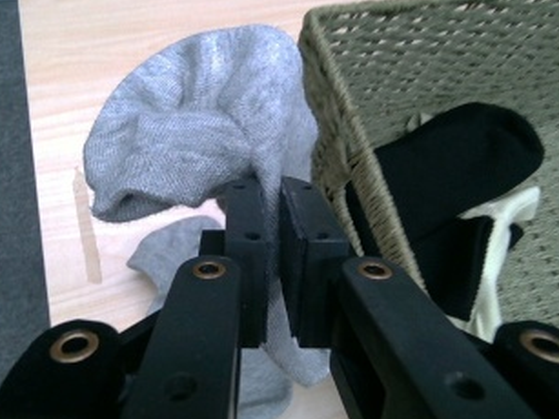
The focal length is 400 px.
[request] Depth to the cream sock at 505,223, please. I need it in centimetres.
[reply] 28.6
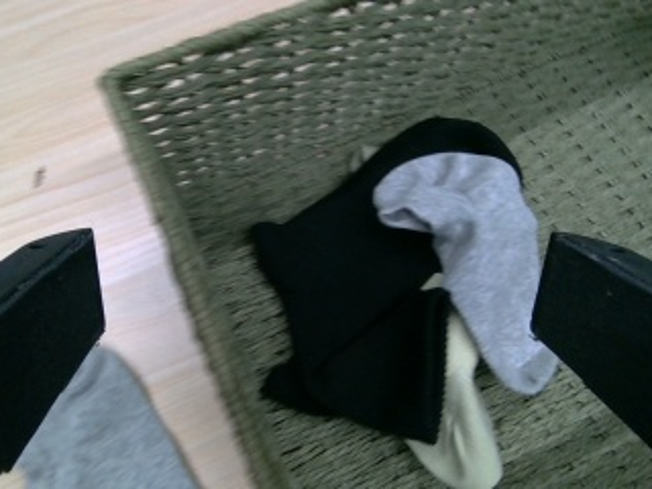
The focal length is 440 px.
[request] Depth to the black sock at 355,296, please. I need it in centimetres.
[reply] 23.6
